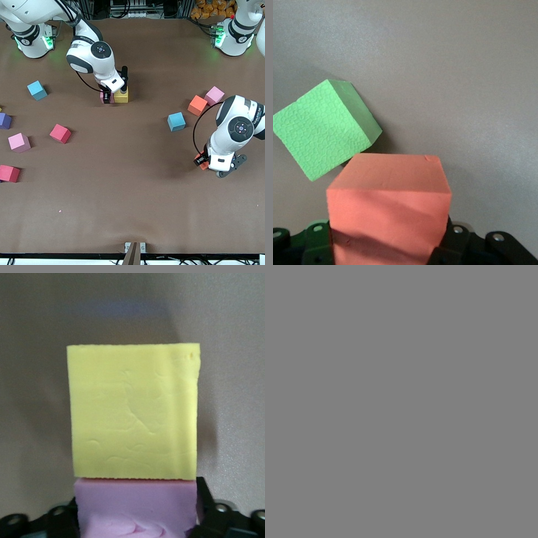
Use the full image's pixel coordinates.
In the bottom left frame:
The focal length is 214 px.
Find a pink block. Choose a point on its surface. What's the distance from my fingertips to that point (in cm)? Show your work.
Where the fingertips would meet: at (146, 484), depth ≈ 16.4 cm
Pink block: at (134, 508), depth ≈ 10.7 cm
Forward = object depth − fingertip depth = 10.7 − 16.4 = -5.7 cm
Right of the fingertips ≈ -0.2 cm
Down from the fingertips ≈ -0.9 cm
Straight-line distance = √(forward² + right² + down²) = √((-5.7)² + (-0.2)² + (-0.9)²) = 5.8 cm
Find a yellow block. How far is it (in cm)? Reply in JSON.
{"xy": [133, 411], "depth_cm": 10.2}
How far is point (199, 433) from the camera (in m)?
0.161
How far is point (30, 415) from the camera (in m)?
0.163
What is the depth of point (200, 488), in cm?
13.4
